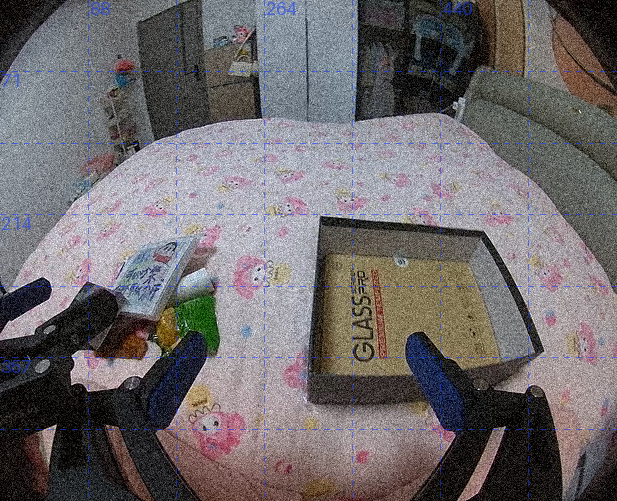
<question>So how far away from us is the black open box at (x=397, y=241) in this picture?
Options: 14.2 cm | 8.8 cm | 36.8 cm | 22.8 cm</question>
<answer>36.8 cm</answer>
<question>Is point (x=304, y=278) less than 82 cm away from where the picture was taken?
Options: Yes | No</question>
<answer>Yes</answer>
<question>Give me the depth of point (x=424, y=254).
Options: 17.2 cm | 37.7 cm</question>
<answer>37.7 cm</answer>
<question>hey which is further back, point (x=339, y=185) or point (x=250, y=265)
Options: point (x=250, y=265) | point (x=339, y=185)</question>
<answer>point (x=339, y=185)</answer>
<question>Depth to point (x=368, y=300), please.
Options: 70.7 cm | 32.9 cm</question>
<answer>32.9 cm</answer>
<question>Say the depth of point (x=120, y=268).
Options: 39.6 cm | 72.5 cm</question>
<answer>39.6 cm</answer>
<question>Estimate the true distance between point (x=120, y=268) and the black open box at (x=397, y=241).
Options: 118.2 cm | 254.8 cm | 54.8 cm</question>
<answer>54.8 cm</answer>
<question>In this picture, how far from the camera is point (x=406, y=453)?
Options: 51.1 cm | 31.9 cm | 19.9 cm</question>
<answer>19.9 cm</answer>
